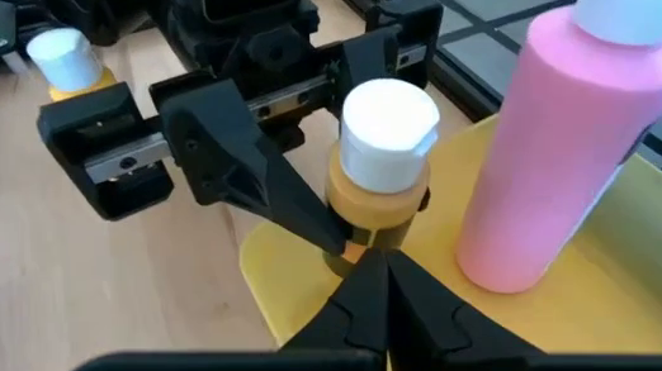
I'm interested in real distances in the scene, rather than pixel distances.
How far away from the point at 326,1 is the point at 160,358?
44.9 centimetres

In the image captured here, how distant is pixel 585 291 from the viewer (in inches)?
8.38

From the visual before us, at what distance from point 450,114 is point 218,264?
199 mm

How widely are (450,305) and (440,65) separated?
29.6cm

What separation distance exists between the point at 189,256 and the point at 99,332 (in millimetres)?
58

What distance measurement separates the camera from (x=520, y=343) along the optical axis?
0.060m

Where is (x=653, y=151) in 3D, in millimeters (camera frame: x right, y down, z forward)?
(1163, -124, 1426)

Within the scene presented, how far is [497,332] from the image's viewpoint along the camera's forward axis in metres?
0.062

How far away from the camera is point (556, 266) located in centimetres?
22.4

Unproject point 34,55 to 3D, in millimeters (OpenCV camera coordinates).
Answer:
(-147, -65, 211)

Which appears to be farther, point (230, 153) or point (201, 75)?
point (201, 75)

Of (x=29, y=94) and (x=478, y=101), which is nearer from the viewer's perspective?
(x=478, y=101)

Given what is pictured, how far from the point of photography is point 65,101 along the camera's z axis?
0.485 feet

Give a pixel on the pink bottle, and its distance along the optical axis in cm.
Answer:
(575, 137), 12.1 cm

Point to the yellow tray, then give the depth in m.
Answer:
(655, 276), 0.198 m

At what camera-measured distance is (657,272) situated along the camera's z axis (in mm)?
196

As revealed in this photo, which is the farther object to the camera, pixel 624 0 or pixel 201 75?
pixel 201 75

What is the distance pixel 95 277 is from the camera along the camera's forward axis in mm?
236

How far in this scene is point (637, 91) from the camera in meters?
0.105
